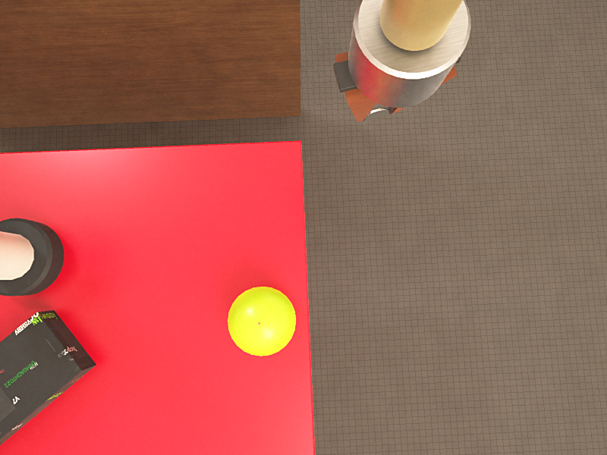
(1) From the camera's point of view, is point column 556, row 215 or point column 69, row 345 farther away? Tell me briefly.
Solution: My answer is point column 556, row 215.
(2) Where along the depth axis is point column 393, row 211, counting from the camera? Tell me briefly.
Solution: Roughly 124 cm.
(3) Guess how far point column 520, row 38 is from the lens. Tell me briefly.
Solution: That's 130 cm.
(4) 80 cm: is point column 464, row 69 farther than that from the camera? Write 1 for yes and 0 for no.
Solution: 1
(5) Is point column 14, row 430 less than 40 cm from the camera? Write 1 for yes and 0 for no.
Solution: 0
